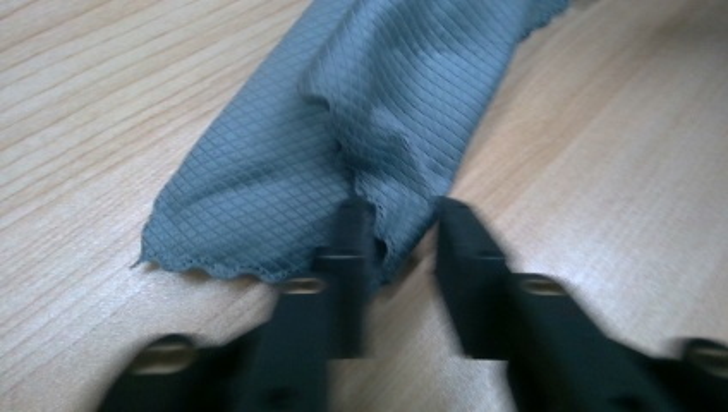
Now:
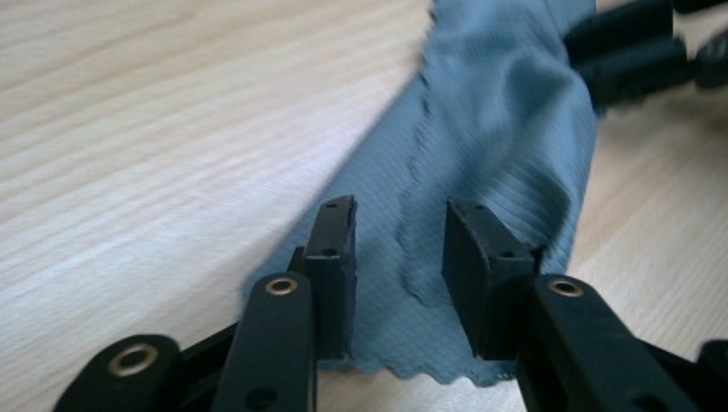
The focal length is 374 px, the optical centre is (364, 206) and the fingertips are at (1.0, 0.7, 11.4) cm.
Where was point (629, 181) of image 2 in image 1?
[586, 83]
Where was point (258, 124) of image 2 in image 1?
[177, 70]
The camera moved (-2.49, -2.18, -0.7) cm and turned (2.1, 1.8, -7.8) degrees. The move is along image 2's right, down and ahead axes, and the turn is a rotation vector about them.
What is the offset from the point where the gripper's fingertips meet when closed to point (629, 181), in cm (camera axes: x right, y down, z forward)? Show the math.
In image 1: (586, 83)
Lens distortion: small
Corrected for the turn = (586, 83) rotated by (-2.1, -1.8, 7.8) degrees = (582, 130)
Shift in y = 130 − 181 = -51 px
Pixels from centre = 130 − 206 = -76 px
Depth = (focal length × move down − pixels from centre × move ahead) / shift = (374 × (-2.18) − (-76) × (-0.7)) / (-51) = (-815.32 − 53.2) / (-51) = -868.52 / (-51) = 17.0 cm
Right of the camera ≈ 12.2 cm
Down from the camera ≈ -1.2 cm
Offset = (right, down, depth) − fingertips = (12.2, -1.2, 17.0) − (1.0, 0.7, 11.4) = (11.2, -1.9, 5.6) cm
Would the fingertips close on that exact spot? no
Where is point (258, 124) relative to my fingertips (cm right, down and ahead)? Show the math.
In image 1: (177, 70)
Lens distortion: small
Corrected for the turn = (177, 70) rotated by (-2.1, -1.8, 7.8) degrees = (184, 59)
Shift in x = 184 − 258 = -74 px
Pixels from centre = 184 − 364 = -180 px
Depth = (focal length × move right − pixels from centre × move ahead) / shift = (374 × (-2.49) − (-180) × (-0.7)) / (-74) = (-931.26 − 126) / (-74) = -1057.26 / (-74) = 14.3 cm
Right of the camera = (x − centre x) × depth / focal length = (258 − 364) × 14.3 / 374 = -4.1 cm
Down from the camera = (y − centre y) × depth / focal length = (124 − 206) × 14.3 / 374 = -3.1 cm
Offset = (right, down, depth) − fingertips = (-4.1, -3.1, 14.3) − (1.0, 0.7, 11.4) = (-5.1, -3.8, 2.9) cm
Would the fingertips close on that exact spot? no
